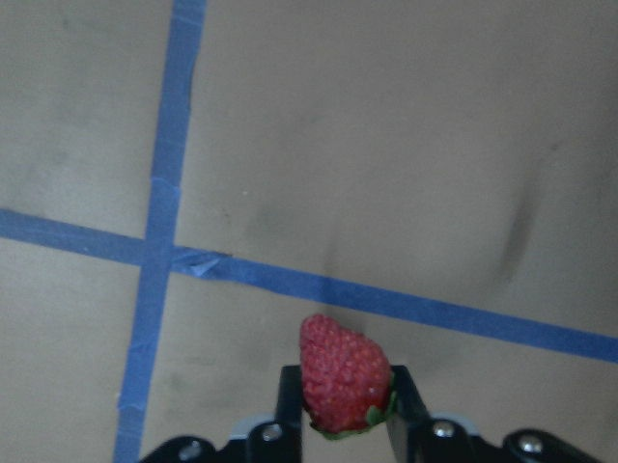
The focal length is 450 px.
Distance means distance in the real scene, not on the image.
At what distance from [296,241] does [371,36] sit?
0.069 metres

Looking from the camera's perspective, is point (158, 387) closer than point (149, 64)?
No

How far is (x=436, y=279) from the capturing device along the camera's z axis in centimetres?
15.6

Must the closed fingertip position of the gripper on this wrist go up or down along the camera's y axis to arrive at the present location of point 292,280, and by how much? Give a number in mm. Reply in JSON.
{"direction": "up", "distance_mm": 42}

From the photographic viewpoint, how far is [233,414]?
0.168 meters

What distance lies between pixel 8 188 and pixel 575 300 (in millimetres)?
197

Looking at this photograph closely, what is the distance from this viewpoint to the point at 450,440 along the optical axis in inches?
4.29

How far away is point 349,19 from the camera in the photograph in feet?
0.445

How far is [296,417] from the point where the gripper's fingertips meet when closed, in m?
0.041

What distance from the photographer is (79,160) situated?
0.474ft

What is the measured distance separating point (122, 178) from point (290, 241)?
58mm

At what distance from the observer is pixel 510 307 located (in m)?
0.159

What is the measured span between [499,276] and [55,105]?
157 mm

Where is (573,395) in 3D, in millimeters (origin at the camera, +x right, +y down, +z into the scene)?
(99, 61, 168)

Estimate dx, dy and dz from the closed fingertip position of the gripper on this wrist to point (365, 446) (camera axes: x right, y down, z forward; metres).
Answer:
(0.009, 0.024, 0.012)

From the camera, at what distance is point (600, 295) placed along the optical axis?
15.8cm

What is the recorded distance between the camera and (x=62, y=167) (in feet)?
0.475

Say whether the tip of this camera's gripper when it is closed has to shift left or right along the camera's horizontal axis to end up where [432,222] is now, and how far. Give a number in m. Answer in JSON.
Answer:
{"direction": "right", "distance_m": 0.029}

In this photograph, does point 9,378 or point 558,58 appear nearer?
point 558,58

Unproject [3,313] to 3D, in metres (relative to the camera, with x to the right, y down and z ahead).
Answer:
(-0.108, 0.028, 0.157)

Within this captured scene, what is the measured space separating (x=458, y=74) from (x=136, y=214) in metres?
0.113

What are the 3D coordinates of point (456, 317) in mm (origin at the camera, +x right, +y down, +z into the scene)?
(52, 30, 159)

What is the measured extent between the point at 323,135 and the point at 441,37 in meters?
0.046

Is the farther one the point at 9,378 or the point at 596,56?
the point at 9,378

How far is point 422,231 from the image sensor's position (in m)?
0.152
